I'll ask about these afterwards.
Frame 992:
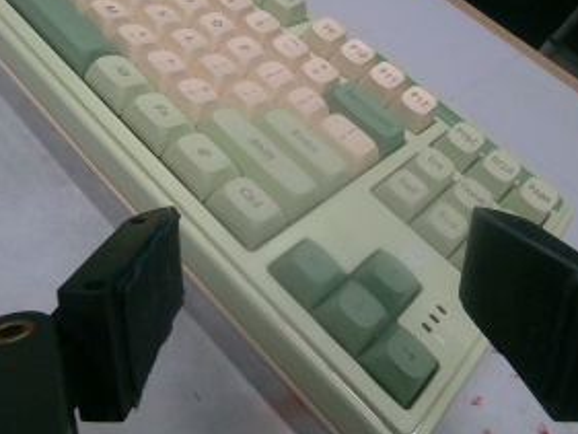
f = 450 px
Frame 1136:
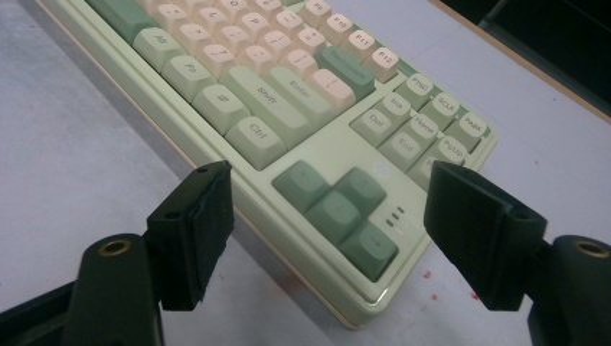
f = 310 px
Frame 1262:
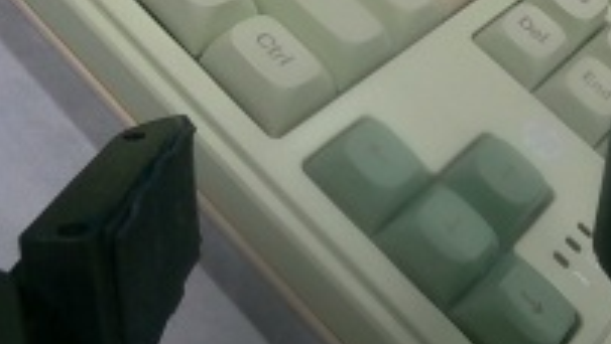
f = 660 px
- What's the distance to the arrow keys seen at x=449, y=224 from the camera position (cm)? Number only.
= 11.8
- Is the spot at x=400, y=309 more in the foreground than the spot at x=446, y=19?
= Yep.
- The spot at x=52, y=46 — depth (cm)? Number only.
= 14.8
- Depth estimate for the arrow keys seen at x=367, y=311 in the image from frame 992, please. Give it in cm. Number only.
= 13.2
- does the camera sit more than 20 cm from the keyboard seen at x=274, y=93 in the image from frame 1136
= Nope.
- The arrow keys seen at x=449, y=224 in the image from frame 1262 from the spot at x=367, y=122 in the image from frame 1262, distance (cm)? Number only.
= 2.6
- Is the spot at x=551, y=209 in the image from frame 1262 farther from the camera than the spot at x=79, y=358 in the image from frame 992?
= Yep.
